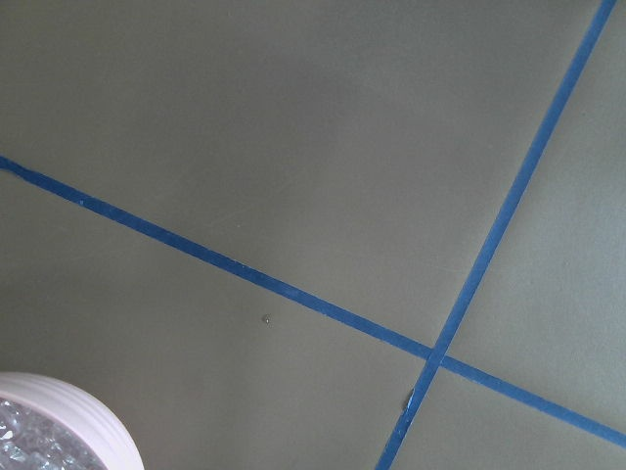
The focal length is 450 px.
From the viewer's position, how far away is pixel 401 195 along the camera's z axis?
1.096 feet

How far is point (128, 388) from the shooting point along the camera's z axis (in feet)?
1.114

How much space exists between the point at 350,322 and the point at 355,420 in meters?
0.075

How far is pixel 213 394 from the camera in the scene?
34.1 centimetres

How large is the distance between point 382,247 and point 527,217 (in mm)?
110

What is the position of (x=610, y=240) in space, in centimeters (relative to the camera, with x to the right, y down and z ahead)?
(22.3, 0.5, 33.9)

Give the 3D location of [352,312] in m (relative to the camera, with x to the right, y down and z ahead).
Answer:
(0.029, 0.059, 0.339)

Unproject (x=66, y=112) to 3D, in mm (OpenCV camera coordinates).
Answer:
(-179, -88, 326)

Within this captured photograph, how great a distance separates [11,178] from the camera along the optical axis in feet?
1.078

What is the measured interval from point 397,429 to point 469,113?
0.797ft

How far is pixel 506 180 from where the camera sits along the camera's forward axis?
1.097ft

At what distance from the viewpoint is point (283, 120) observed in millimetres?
329

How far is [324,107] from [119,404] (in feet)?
0.884

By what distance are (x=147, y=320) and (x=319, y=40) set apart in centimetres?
24.1

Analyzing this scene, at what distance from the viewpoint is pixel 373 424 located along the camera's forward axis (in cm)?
34.4

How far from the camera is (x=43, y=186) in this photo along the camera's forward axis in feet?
1.081

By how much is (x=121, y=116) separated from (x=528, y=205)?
0.305 meters

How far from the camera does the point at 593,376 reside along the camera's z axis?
345mm
